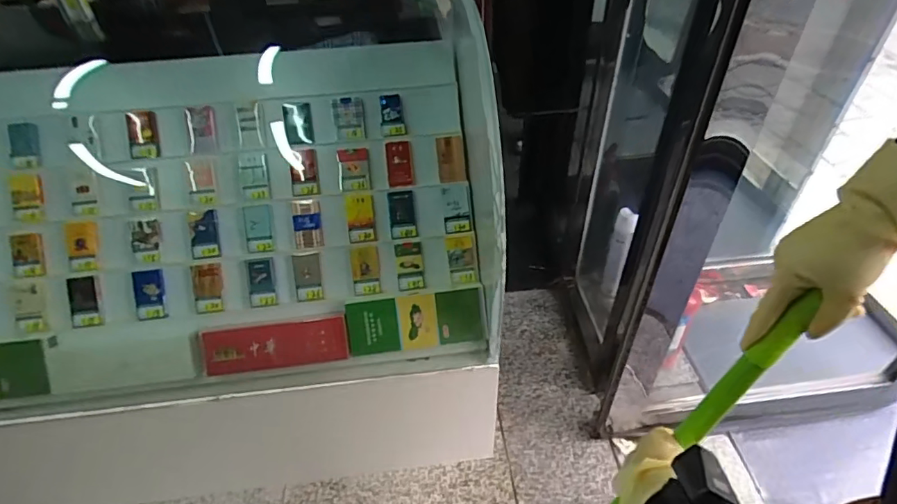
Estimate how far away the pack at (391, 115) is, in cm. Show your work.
Opposite edges: (387, 94), (394, 136)
True size: about 9.3 cm
Size in pixels = sqrt((394 - 387)^2 + (136 - 94)^2) = 43 px
Focal length: about 510 px
Distance = focal length * true size / size in pixels = 510 * 9.3 / 43 = 110.3 cm
